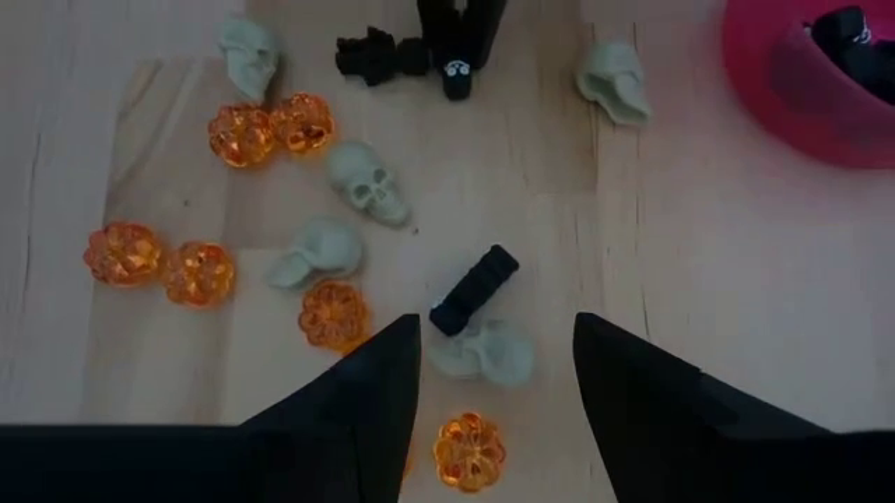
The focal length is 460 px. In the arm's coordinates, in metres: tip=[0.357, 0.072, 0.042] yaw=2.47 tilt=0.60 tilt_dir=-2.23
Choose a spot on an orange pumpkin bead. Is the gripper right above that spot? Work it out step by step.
Orange pumpkin bead: at (470, 454)
Spot straight below the gripper: (487, 338)
Error right in the image ~ -0.005 m
Error up in the image ~ -0.036 m
Image right, in the arm's axes = (cos(yaw), sin(yaw)) = (cos(2.47), sin(2.47)) = (-0.783, 0.622)
Image up, in the arm's axes = (-sin(yaw), cos(yaw)) = (-0.622, -0.783)
Move = error right * image right + error up * image up = -0.005 * (-0.783, 0.622) + (-0.036) * (-0.622, -0.783) = (0.026, 0.025) m
New position = tip + move = (0.357, 0.072) + (0.026, 0.025) = (0.383, 0.097) m
Length of the move = sqrt(0.026**2 + 0.025**2) = 0.036 m
Lined up (within 0.02 m)? 0.036 >= 0.02, so no
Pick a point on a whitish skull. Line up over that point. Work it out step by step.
Whitish skull: at (361, 179)
Spot straight below the gripper: (487, 338)
Error right in the image ~ -0.042 m
Error up in the image ~ 0.052 m
Image right, in the arm's axes = (cos(yaw), sin(yaw)) = (cos(2.47), sin(2.47)) = (-0.783, 0.622)
Image up, in the arm's axes = (-sin(yaw), cos(yaw)) = (-0.622, -0.783)
Move = error right * image right + error up * image up = -0.042 * (-0.783, 0.622) + 0.052 * (-0.622, -0.783) = (0.001, -0.067) m
New position = tip + move = (0.357, 0.072) + (0.001, -0.067) = (0.358, 0.005) m
Length of the move = sqrt(0.001**2 + (-0.067)**2) = 0.067 m
Lined up already (within 0.02 m)? 0.067 >= 0.02, so no
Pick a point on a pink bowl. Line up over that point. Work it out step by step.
Pink bowl: at (808, 104)
Spot straight below the gripper: (487, 338)
Error right in the image ~ 0.106 m
Error up in the image ~ 0.075 m
Image right, in the arm's axes = (cos(yaw), sin(yaw)) = (cos(2.47), sin(2.47)) = (-0.783, 0.622)
Image up, in the arm's axes = (-sin(yaw), cos(yaw)) = (-0.622, -0.783)
Move = error right * image right + error up * image up = 0.106 * (-0.783, 0.622) + 0.075 * (-0.622, -0.783) = (-0.130, 0.007) m
New position = tip + move = (0.357, 0.072) + (-0.130, 0.007) = (0.227, 0.079) m
Length of the move = sqrt((-0.130)**2 + 0.007**2) = 0.130 m
Lined up already (within 0.02 m)? 0.130 >= 0.02, so no
